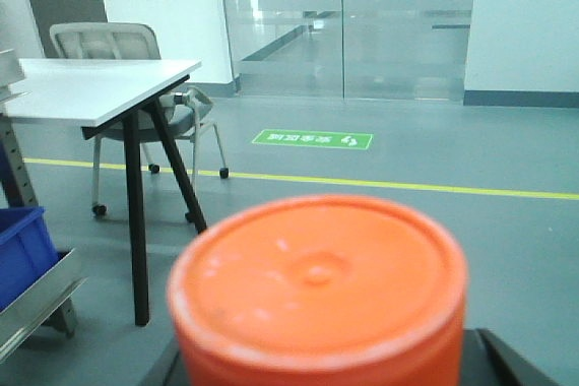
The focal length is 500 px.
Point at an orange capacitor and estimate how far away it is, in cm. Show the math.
Pixel: (317, 295)
Endpoints: (179, 341), (461, 341)
Size in the image = 461 − 179 = 282 px
Physical size ≈ 4.1 cm
Depth = focal length × physical size ÷ size in the image = 500 × 4.1 ÷ 282 = 7.3 cm
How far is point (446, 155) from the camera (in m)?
2.873
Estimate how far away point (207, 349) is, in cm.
6.8
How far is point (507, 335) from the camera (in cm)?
158.3
